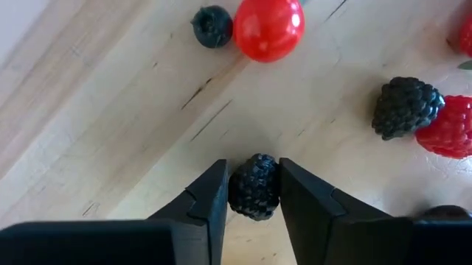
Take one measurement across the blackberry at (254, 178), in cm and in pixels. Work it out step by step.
Physical size ≈ 2.8 cm
Edge pixels: (252, 218), (256, 154)
Apparent size = √((256 − 252)² + (218 − 154)²) = 64 px
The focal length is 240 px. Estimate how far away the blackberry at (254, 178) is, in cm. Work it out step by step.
Depth = focal length × physical size ÷ apparent size = 240 × 2.8 ÷ 64 = 10.5 cm
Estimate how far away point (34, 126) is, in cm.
9.8
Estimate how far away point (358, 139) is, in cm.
11.4
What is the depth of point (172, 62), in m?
0.098
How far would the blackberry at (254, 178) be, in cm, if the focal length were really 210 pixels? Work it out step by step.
Depth = focal length × physical size ÷ apparent size = 210 × 2.8 ÷ 64 = 9.2 cm
